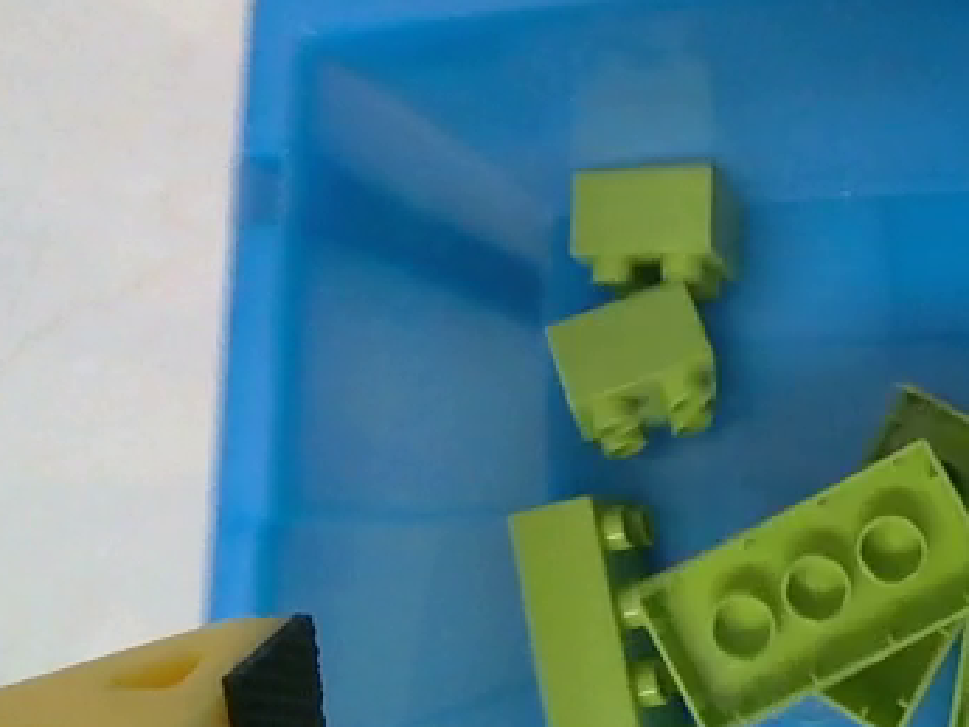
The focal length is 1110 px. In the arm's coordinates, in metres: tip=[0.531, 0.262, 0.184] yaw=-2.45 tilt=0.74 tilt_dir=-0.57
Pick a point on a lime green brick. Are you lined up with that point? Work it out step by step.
Lime green brick: pixel (633, 357)
Going straight down, the gripper lands at: (821, 602)
Gap right in the image ~ -0.038 m
Gap up in the image ~ 0.048 m
Image right, in the arm's axes = (cos(yaw), sin(yaw)) = (cos(-2.45), sin(-2.45)) = (-0.770, -0.638)
Image up, in the arm's axes = (-sin(yaw), cos(yaw)) = (0.638, -0.770)
Move = gap right * image right + gap up * image up = -0.038 * (-0.770, -0.638) + 0.048 * (0.638, -0.770) = (0.060, -0.013) m
Goal = tip + move = (0.531, 0.262) + (0.060, -0.013) = (0.591, 0.249) m
Distance to move = sqrt(0.060**2 + (-0.013)**2) = 0.061 m
Lined up (within 0.02 m)? 0.061 >= 0.02, so no
